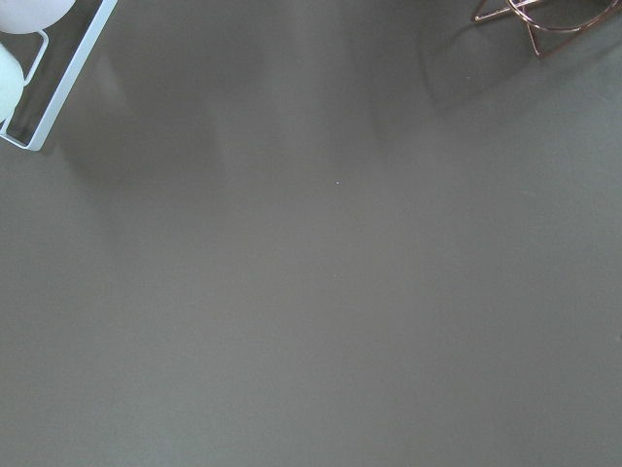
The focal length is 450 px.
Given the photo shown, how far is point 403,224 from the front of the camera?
13.91 inches

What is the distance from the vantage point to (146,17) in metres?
0.35

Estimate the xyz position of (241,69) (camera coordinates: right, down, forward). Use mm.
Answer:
(-54, -129, 351)

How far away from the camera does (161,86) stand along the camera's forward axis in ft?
1.16

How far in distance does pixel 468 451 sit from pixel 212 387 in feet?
0.69

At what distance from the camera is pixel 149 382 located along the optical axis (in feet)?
1.18

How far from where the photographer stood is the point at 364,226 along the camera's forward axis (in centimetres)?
35.4

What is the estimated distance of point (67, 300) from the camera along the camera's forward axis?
358 millimetres

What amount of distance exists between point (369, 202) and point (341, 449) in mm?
197

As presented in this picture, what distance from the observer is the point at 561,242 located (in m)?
0.35

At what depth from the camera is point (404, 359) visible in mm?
357

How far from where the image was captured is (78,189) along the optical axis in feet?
1.17

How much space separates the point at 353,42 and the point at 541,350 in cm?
28.2

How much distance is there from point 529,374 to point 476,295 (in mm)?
75

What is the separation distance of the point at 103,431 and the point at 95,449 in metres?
0.02

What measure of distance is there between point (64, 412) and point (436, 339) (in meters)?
0.30

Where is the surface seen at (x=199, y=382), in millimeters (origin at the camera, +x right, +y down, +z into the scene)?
(-89, 117, 360)

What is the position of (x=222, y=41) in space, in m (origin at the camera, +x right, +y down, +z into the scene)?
(-0.069, -0.151, 0.350)
